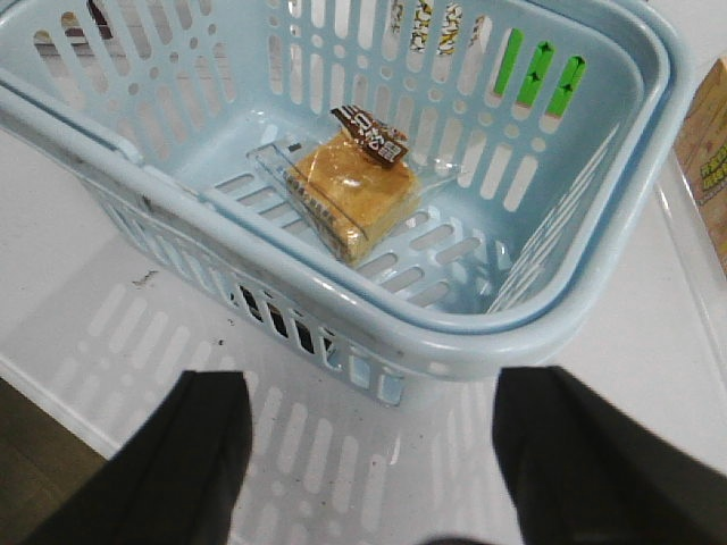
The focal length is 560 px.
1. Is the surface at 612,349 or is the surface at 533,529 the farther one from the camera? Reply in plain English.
Looks like the surface at 612,349.
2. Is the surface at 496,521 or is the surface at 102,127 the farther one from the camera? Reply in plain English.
Looks like the surface at 496,521.
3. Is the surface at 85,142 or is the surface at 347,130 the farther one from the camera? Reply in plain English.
Looks like the surface at 347,130.
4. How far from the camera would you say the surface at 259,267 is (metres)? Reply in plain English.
Looks like 0.197 m.
